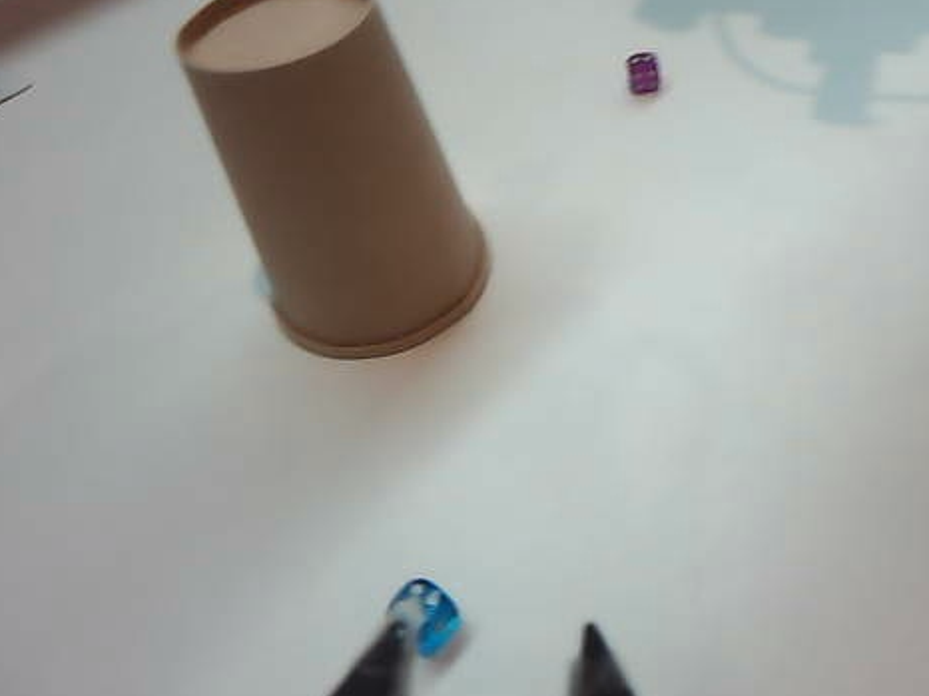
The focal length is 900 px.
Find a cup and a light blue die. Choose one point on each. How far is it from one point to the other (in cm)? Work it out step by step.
Cup: at (333, 174), depth ≈ 23.6 cm
Light blue die: at (425, 617), depth ≈ 20.0 cm
Offset across the image ≈ 10.7 cm
Depth offset = 23.6 - 20.0 = 3.6 cm
Total distance = √(offset across the image² + depth offset²) = √(10.7² + 3.6²) = 11.3 cm
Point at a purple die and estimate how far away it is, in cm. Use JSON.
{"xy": [644, 74], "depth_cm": 34.9}
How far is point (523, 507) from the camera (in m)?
0.229
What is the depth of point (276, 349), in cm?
28.2
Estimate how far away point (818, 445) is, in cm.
23.0
